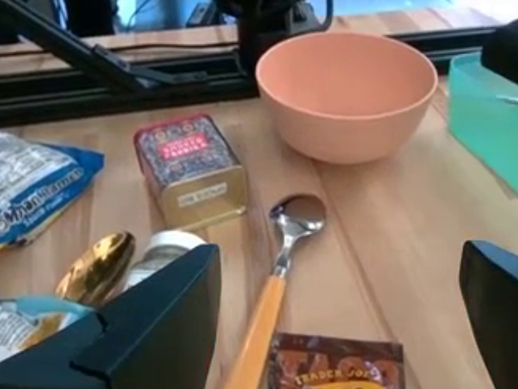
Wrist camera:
**Question:** In the gripper frame, how far must I translate up or down so I'm aligned with the red taco-mix packet near (335, 377)? (Unit: inches)
**Answer:** Just 5.9 inches down.

**Question:** Give me the depth of the silver spoon near (297, 212). (Unit: inches)
**Answer:** Around 15.4 inches.

**Question:** what sideways move puts the gripper in line with the silver spoon near (297, 212)? (Unit: inches)
**Answer:** 0.7 inches left or so.

**Question:** Are my finger tips less than 8 inches off from the pink bowl near (346, 83)? Yes or no?
**Answer:** No.

